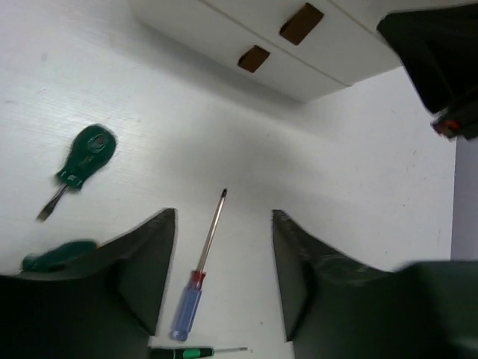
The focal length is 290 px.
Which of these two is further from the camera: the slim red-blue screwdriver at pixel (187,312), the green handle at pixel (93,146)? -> The slim red-blue screwdriver is the farther one.
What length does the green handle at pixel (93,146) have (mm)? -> close to 59 millimeters
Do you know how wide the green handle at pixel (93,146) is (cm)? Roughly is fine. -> roughly 3 centimeters
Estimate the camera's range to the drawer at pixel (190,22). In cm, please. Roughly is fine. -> Its depth is about 29 centimeters.
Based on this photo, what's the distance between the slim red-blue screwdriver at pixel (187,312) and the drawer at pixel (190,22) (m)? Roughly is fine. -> Best guess: 0.30 meters.
